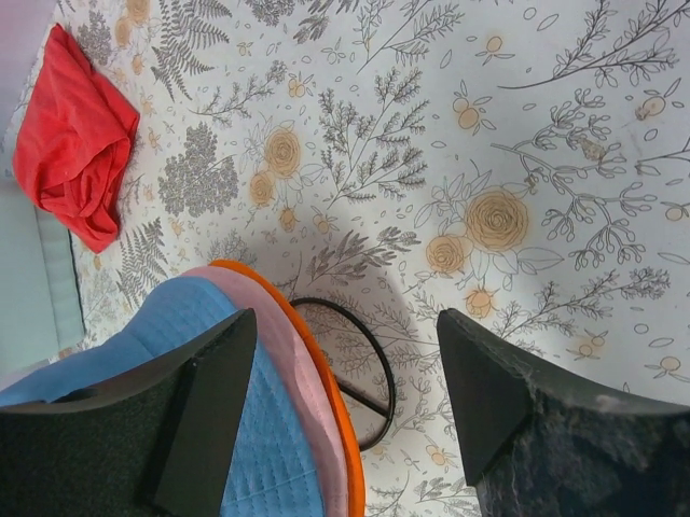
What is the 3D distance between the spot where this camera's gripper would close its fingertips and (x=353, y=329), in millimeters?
201

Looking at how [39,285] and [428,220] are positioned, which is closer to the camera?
[428,220]

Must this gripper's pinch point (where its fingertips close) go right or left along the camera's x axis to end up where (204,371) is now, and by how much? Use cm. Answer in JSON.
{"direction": "left", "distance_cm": 3.3}

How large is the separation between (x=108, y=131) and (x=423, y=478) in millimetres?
458

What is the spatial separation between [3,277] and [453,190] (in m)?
0.561

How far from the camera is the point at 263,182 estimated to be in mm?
369

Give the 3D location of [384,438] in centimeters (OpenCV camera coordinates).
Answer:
(3.0, 14.7, 35.3)

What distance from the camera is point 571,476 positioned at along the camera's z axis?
0.063m

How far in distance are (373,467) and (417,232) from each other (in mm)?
215

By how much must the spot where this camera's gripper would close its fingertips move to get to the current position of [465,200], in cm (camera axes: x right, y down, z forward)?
(7.5, -5.9, 12.2)

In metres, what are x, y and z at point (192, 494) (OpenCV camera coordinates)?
(-0.035, 0.051, 0.092)

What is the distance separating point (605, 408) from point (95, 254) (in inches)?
25.67

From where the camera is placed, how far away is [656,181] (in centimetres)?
21.2

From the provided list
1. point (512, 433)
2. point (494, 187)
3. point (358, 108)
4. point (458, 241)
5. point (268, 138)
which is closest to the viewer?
point (512, 433)

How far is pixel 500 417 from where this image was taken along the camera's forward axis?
9.0 centimetres

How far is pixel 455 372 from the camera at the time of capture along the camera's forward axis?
0.130 m

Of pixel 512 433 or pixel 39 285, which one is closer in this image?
pixel 512 433

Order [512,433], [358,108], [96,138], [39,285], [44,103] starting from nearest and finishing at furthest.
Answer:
[512,433] → [358,108] → [96,138] → [44,103] → [39,285]

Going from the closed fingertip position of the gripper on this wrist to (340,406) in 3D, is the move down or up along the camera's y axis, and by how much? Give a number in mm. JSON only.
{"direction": "down", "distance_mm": 60}

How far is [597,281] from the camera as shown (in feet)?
0.779

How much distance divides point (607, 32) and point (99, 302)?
2.152ft

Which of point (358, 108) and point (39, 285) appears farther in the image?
point (39, 285)

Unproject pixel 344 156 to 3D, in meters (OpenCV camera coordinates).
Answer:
(-0.003, -0.080, 0.316)

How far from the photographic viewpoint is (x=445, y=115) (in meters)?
0.266

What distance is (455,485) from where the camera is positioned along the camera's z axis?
322 millimetres

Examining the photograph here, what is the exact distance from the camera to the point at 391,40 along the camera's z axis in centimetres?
27.6

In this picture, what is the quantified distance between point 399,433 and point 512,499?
0.273m
